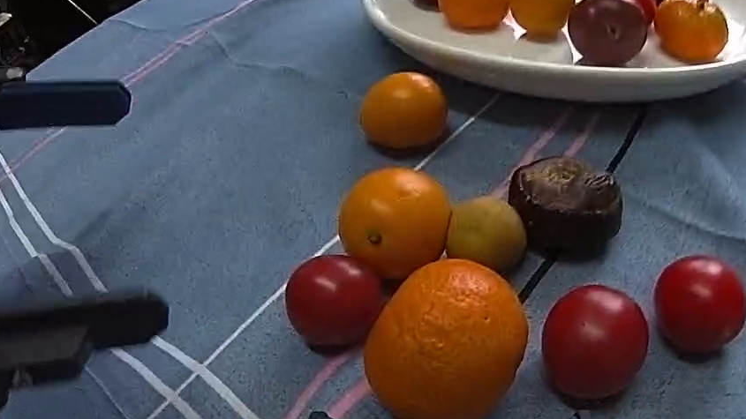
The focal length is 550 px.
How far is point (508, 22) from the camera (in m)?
0.298
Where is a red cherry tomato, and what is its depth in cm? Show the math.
Pixel: (593, 332)
Endpoints: (595, 285), (595, 400)
Apparent size = 400 − 285 = 115 px
Actual size ≈ 3.2 cm
Depth = focal length × actual size / apparent size = 550 × 3.2 / 115 = 15.3 cm
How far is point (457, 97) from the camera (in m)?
0.263
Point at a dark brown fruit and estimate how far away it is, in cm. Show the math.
Pixel: (564, 201)
Endpoints: (511, 205), (621, 205)
Apparent size = 621 − 511 = 110 px
Actual size ≈ 3.8 cm
Depth = focal length × actual size / apparent size = 550 × 3.8 / 110 = 19.0 cm
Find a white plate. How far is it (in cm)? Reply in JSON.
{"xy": [525, 70], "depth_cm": 21.3}
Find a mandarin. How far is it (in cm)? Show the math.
Pixel: (447, 345)
Endpoints: (386, 305), (508, 387)
Apparent size = √((508 − 386)² + (387 − 305)²) = 147 px
Actual size ≈ 3.6 cm
Depth = focal length × actual size / apparent size = 550 × 3.6 / 147 = 13.5 cm
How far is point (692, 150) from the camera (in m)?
0.213
